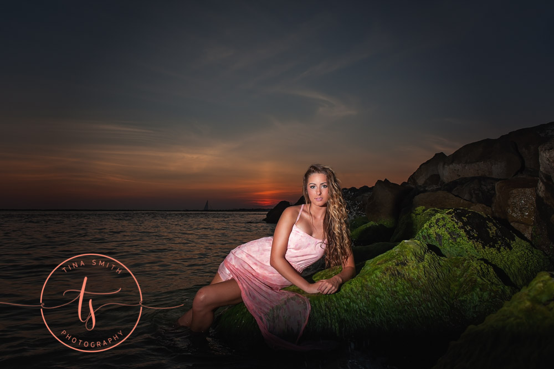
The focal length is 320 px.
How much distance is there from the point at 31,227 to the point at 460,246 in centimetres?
3336

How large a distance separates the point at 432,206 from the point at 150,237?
56.0 ft

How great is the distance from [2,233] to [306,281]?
85.5 feet

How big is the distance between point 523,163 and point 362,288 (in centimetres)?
2564

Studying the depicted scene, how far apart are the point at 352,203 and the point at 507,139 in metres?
12.9

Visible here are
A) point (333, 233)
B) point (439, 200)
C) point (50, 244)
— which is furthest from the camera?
point (50, 244)

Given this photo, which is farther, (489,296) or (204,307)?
(204,307)

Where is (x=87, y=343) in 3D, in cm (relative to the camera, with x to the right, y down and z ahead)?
(-305, 256, 523)

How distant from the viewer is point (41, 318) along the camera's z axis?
6297 mm

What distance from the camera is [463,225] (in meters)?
5.75

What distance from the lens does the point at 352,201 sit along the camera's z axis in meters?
30.4

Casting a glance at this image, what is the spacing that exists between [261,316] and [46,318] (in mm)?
4663

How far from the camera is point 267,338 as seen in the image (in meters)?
4.32

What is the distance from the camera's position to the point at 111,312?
664 centimetres

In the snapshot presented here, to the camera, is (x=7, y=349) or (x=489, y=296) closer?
(x=489, y=296)

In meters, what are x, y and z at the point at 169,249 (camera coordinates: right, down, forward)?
(-5.23, 3.16, 15.76)

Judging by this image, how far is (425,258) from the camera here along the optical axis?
460 centimetres

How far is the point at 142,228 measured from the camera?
2994 centimetres

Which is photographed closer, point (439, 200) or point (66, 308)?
point (66, 308)

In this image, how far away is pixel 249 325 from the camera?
4.68m

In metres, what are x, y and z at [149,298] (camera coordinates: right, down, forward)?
(-3.02, 2.71, 7.71)

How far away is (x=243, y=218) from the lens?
70312 millimetres

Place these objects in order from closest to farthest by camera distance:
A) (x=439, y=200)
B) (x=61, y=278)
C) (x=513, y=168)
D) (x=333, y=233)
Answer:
(x=333, y=233), (x=61, y=278), (x=439, y=200), (x=513, y=168)
